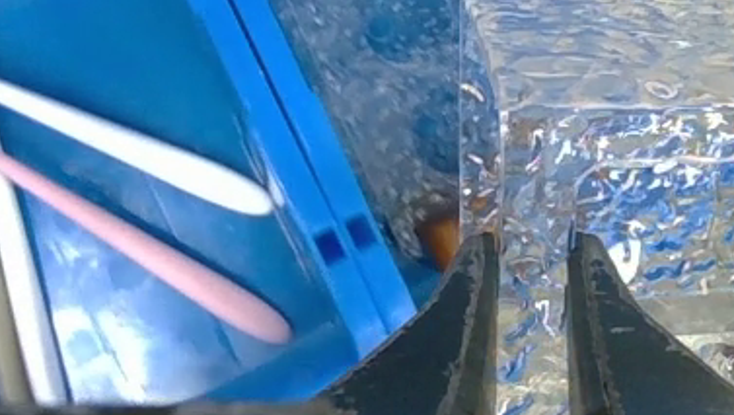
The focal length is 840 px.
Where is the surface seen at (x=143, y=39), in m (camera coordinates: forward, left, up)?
(0.368, 0.089, 0.069)

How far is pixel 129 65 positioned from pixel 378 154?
11.9 cm

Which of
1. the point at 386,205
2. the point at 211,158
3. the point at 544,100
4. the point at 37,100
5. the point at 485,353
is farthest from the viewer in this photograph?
the point at 211,158

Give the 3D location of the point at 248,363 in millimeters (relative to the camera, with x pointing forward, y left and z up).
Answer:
(379, 47, -65)

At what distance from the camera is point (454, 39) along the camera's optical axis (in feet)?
1.04

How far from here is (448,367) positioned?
0.09 m

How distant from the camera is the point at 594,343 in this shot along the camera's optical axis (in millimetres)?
92

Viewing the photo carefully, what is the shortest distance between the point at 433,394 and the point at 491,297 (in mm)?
35

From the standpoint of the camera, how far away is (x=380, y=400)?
81 millimetres

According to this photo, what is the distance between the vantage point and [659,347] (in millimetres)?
89

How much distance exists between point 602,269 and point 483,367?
30mm

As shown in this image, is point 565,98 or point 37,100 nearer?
point 565,98

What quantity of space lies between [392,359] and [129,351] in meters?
0.30

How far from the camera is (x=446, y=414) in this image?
2.94 inches

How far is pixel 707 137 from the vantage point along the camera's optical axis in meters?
0.12

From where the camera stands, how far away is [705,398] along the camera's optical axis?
75mm

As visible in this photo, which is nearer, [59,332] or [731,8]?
[731,8]

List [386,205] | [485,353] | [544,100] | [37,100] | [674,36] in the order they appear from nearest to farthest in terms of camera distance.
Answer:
1. [485,353]
2. [544,100]
3. [674,36]
4. [386,205]
5. [37,100]

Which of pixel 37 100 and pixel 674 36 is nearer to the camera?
pixel 674 36

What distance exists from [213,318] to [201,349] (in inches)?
0.53

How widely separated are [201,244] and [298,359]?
0.206 feet

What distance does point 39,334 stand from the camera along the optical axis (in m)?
0.36

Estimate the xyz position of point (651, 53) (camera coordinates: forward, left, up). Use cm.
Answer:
(13.7, -4.9, 2.6)
